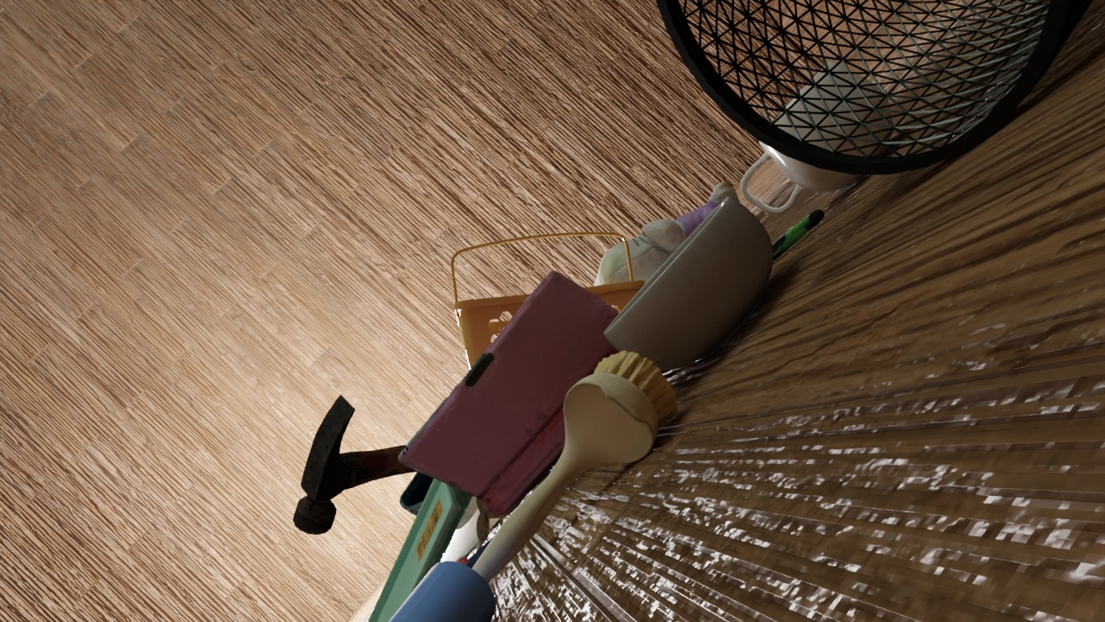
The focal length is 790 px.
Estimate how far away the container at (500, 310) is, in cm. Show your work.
Endpoints: (454, 311), (631, 252)
Real span ≈ 18.9 cm
Span in pixels = √((631 - 454)² + (311 - 252)²) = 187 px
Depth = focal length · real span / span in pixels = 790 · 18.9 / 187 = 79.8 cm
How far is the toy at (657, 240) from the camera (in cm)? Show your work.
Endpoints: (594, 285), (735, 192)
Real span ≈ 21.1 cm
Span in pixels = √((735 - 594)² + (285 - 192)²) = 169 px
Depth = focal length · real span / span in pixels = 790 · 21.1 / 169 = 98.6 cm
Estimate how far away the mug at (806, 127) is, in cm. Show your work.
Endpoints: (876, 86), (755, 207)
Real span ≈ 13.0 cm
Span in pixels = √((876 - 755)² + (207 - 86)²) = 171 px
Depth = focal length · real span / span in pixels = 790 · 13.0 / 171 = 60.1 cm
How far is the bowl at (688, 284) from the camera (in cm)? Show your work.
Endpoints: (746, 208), (618, 350)
Real span ≈ 13.4 cm
Span in pixels = √((746 - 618)² + (350 - 208)²) = 191 px
Depth = focal length · real span / span in pixels = 790 · 13.4 / 191 = 55.4 cm
